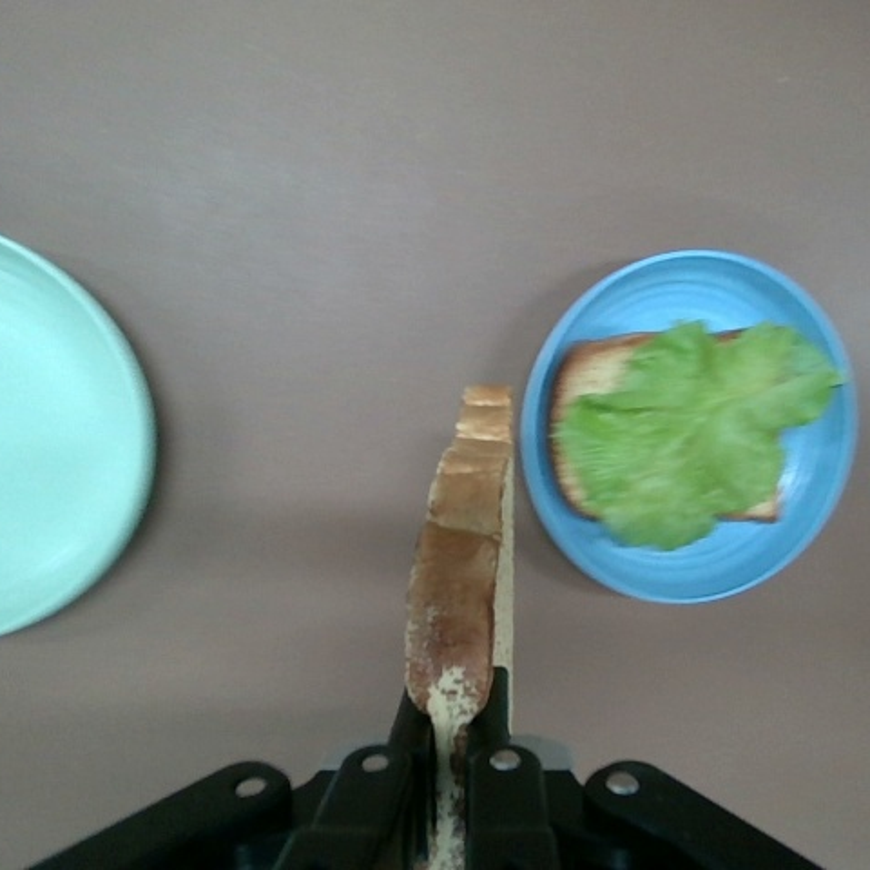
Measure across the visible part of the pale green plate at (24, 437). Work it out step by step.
Actual span: about 17.6 cm
Edge pixels: (36, 254), (36, 622)
Apparent span = 622 - 254 = 368 px
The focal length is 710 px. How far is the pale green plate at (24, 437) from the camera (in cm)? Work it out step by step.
Depth = focal length * actual span / apparent span = 710 * 17.6 / 368 = 34.0 cm
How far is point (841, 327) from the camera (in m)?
0.425
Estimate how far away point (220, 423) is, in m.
0.364
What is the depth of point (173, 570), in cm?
36.8
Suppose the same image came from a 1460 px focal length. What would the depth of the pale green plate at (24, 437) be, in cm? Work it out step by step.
Depth = focal length * actual span / apparent span = 1460 * 17.6 / 368 = 69.8 cm
